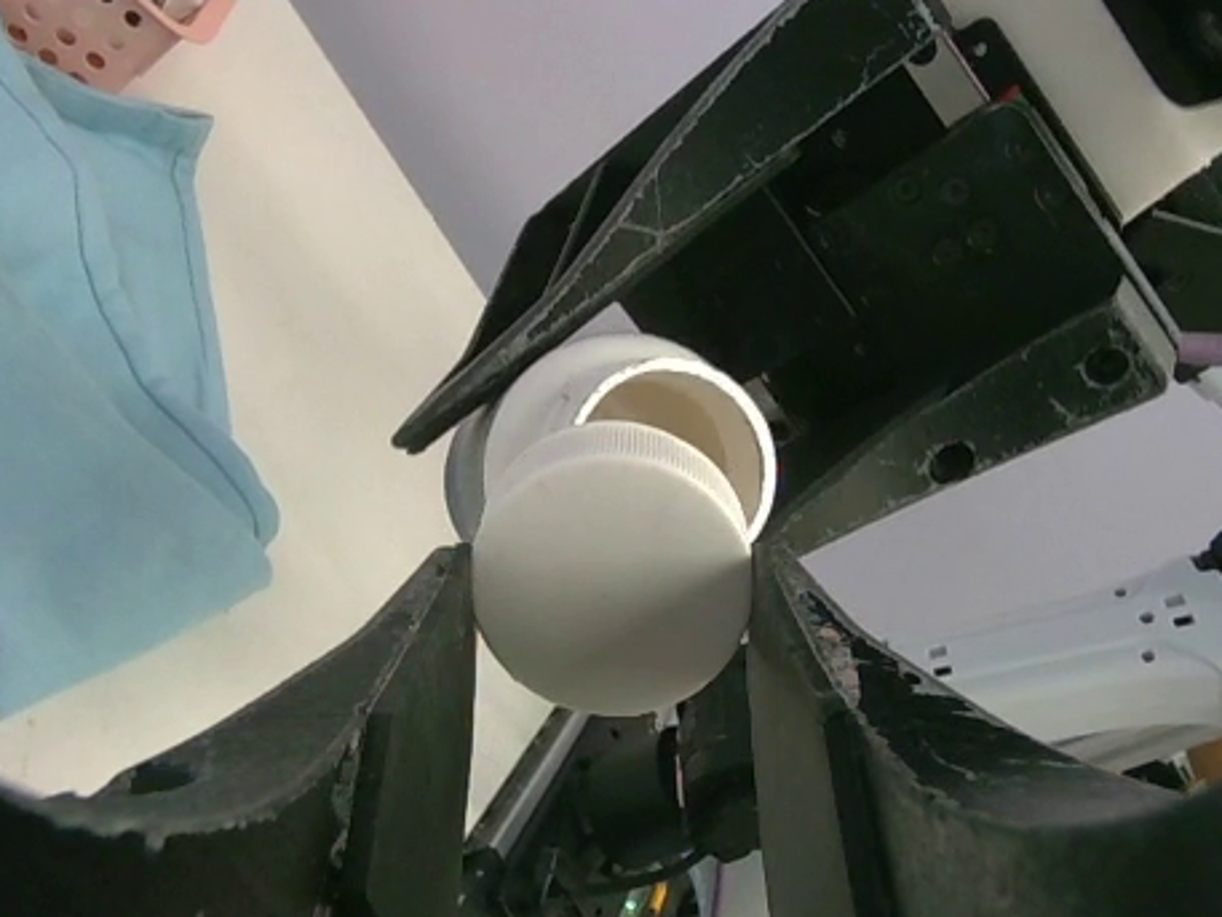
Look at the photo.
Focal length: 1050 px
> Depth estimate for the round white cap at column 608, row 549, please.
From where the picture was taken, the round white cap at column 608, row 549 is about 136 mm away.
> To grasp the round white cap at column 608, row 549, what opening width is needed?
To grasp the round white cap at column 608, row 549, the gripper must open about 36 mm.
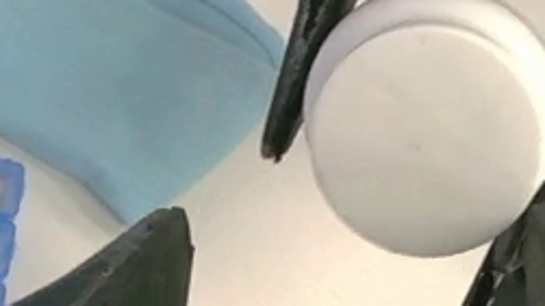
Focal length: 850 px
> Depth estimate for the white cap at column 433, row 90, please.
From where the picture was taken, the white cap at column 433, row 90 is about 142 mm away.
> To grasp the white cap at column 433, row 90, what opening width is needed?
To grasp the white cap at column 433, row 90, the gripper must open about 46 mm.
